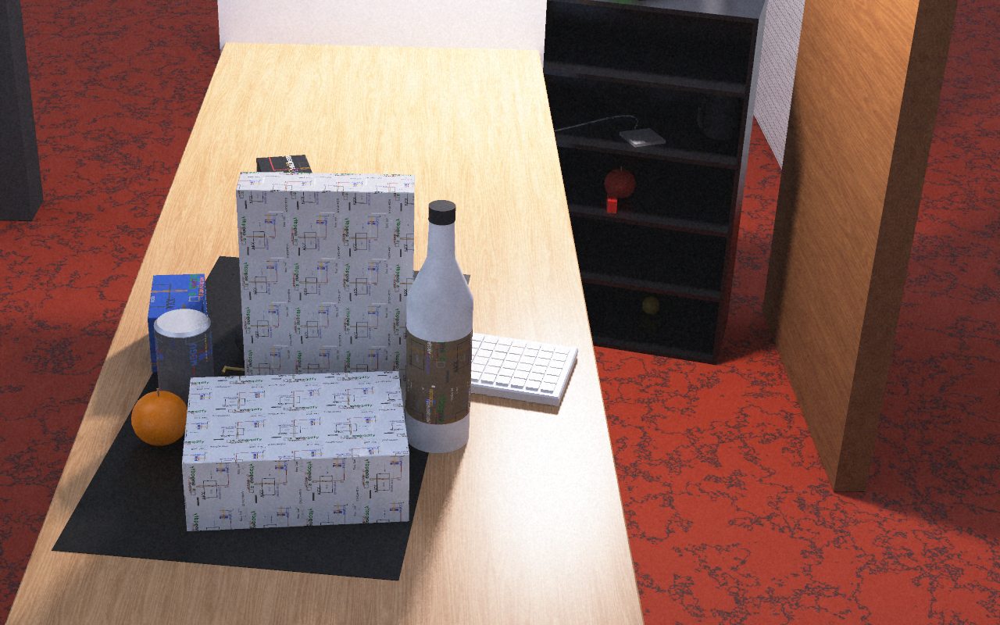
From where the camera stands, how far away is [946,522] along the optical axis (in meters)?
2.981

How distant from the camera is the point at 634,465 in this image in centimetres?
311.5

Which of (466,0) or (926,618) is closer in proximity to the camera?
(926,618)

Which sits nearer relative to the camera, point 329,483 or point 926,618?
point 329,483

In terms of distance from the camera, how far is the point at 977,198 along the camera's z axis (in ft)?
14.393

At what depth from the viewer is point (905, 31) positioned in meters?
2.640

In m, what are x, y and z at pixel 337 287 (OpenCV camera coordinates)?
(-0.188, -0.029, 1.736)

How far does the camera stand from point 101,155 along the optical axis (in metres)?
4.421

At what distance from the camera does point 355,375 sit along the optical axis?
1.743 m

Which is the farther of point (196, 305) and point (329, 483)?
point (196, 305)

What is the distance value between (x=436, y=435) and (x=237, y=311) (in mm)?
433

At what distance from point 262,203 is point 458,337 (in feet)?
0.871

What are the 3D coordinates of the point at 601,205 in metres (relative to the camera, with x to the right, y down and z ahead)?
(0.230, -0.243, 3.431)

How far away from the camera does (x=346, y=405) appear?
1685 millimetres

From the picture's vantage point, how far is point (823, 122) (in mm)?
3170

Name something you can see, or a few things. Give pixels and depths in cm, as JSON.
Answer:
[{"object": "box", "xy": [325, 271], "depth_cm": 172.6}, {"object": "bottle", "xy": [439, 342], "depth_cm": 169.5}]

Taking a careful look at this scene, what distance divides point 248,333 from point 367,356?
14.1 cm

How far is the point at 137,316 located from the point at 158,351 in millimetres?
279
